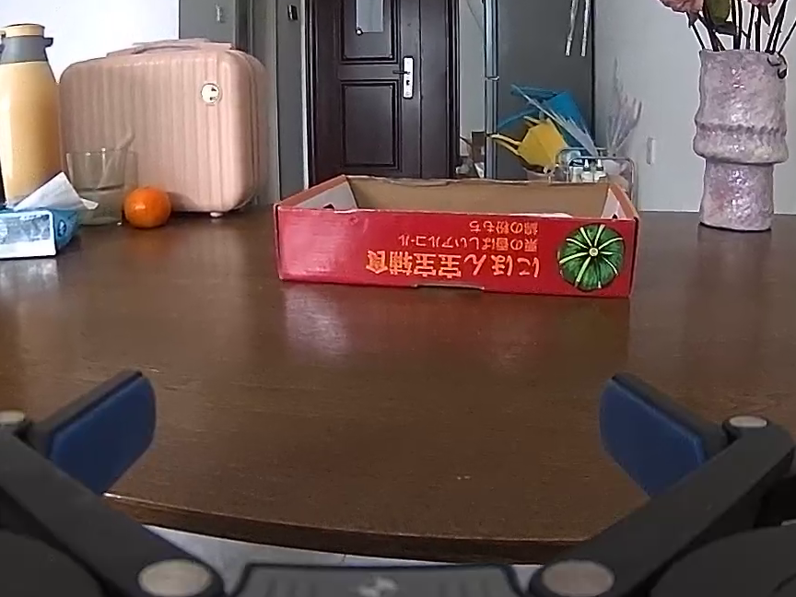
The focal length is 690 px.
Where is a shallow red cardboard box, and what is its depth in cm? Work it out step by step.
Location: (544, 239)
Endpoints: (277, 232), (636, 240)
Size in pixels = sqrt((636 - 277)**2 + (240 - 232)**2) = 359 px
Actual size ~ 31.7 cm
Distance = focal length * actual size / size in pixels = 690 * 31.7 / 359 = 60.9 cm
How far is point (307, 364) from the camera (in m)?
0.44
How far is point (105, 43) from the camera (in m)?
3.07
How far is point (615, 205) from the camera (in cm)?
68.8
